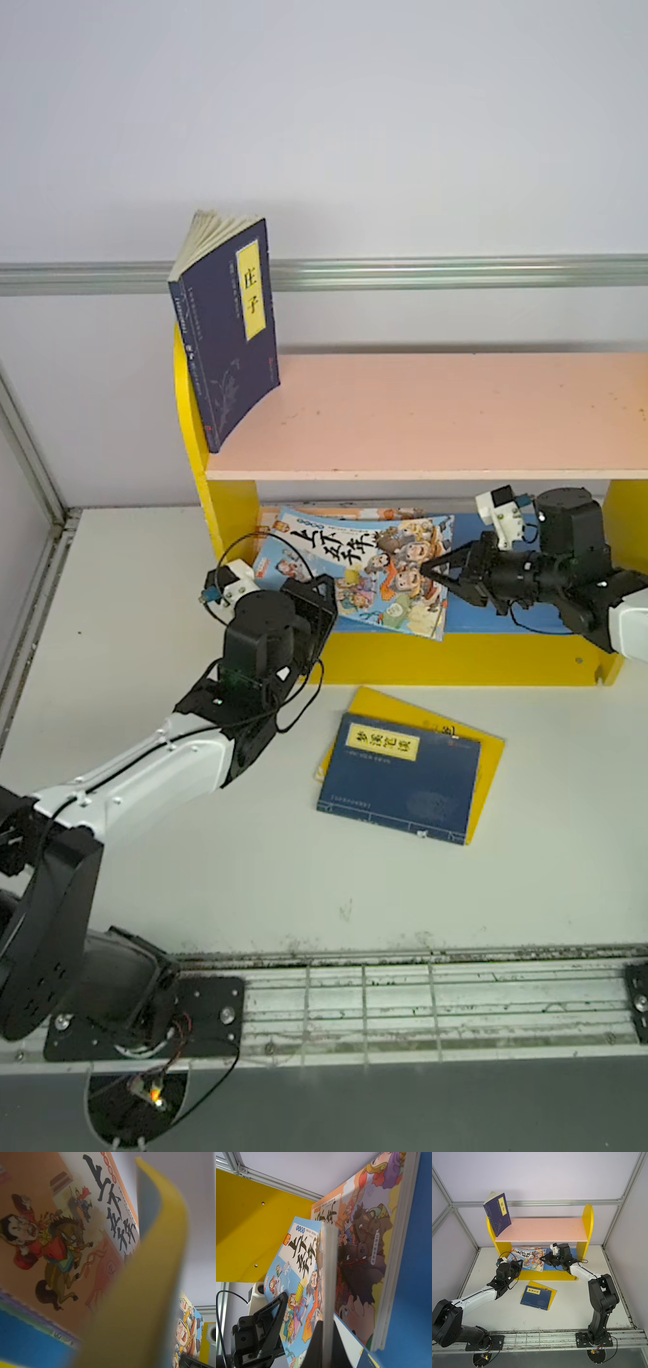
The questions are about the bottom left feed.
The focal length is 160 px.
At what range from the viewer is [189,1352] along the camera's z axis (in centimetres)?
19.5

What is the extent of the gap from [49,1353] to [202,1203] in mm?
419

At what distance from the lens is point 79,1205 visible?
0.421ft

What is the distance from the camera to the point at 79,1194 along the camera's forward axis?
128mm

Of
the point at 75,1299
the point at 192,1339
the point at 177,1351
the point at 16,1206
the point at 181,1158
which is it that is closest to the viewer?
the point at 16,1206

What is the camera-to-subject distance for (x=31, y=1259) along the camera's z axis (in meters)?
0.104

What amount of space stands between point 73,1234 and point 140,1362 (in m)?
0.091

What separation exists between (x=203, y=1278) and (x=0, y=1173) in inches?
25.69

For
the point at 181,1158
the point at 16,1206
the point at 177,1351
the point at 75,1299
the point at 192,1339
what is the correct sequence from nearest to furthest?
the point at 16,1206 → the point at 75,1299 → the point at 177,1351 → the point at 192,1339 → the point at 181,1158

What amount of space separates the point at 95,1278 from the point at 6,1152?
8.8cm

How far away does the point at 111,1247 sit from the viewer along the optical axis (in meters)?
0.155

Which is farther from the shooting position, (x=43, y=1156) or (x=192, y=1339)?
(x=192, y=1339)

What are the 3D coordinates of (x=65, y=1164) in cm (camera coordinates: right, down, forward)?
(-2.7, -6.2, 12.0)

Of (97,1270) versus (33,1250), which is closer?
(33,1250)

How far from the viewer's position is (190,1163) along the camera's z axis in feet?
1.011

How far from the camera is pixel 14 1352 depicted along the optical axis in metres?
0.106

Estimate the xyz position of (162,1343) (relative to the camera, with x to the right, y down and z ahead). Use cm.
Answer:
(2.8, 4.0, 7.5)

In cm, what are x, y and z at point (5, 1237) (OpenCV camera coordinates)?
(-4.9, -1.1, 9.6)

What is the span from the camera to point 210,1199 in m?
0.343

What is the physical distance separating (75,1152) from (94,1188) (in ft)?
0.084

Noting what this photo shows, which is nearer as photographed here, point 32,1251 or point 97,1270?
point 32,1251

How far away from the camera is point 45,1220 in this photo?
110 mm
